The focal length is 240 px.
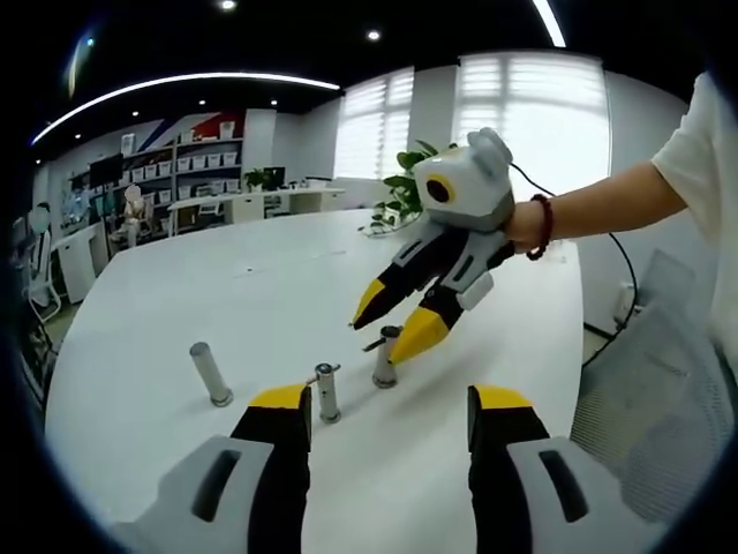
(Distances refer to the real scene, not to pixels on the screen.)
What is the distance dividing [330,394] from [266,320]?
0.627 feet

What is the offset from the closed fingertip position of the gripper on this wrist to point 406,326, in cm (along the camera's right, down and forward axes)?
(1.2, -2.6, 6.4)

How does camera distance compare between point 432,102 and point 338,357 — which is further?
point 432,102

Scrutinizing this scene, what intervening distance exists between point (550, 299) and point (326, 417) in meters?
0.517

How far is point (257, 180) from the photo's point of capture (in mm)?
2779

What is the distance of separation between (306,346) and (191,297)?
262mm

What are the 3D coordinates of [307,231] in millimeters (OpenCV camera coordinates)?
(-272, -174, 802)

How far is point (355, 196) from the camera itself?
370.1 cm

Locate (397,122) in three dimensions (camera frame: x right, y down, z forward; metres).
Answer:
(0.156, -2.195, 2.859)

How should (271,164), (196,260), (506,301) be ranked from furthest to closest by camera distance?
(271,164)
(196,260)
(506,301)

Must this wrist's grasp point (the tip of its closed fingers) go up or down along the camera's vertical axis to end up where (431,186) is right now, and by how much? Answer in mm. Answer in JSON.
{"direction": "up", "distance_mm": 135}

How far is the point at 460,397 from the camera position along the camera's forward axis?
222mm

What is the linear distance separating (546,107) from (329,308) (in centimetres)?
261.3

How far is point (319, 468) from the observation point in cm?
14.1

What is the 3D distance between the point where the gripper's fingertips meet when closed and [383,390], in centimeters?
12.2

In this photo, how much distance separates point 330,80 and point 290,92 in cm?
116.4

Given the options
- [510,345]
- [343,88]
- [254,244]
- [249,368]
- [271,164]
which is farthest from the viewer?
[271,164]

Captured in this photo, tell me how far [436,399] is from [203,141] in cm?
539.9

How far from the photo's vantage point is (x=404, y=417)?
0.198 metres

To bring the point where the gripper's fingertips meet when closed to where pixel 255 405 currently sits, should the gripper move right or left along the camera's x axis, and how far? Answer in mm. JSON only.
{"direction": "left", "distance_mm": 54}

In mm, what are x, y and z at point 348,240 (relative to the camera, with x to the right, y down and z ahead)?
(-113, -125, 731)

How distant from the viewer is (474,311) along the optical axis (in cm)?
39.3

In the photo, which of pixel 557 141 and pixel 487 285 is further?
pixel 557 141

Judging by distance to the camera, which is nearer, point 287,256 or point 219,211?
point 287,256

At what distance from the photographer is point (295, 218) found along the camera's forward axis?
103.0 cm

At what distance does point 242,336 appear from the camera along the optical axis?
27.1cm

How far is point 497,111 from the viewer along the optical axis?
1.873 metres
